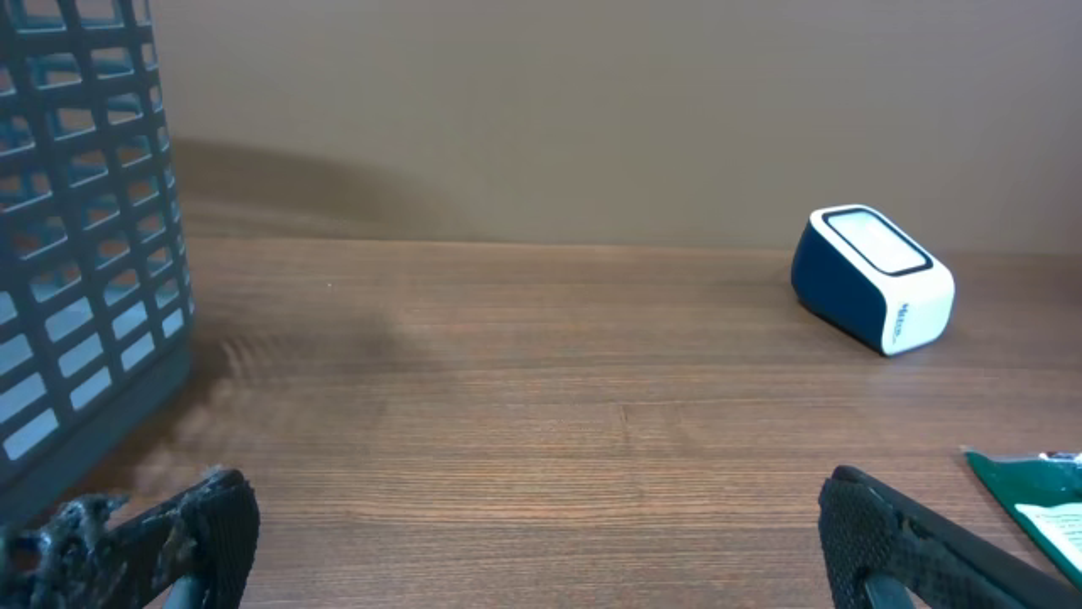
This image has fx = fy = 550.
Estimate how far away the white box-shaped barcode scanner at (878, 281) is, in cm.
44.8
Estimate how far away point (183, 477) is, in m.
0.310
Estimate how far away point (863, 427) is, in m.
0.373
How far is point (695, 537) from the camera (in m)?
0.292
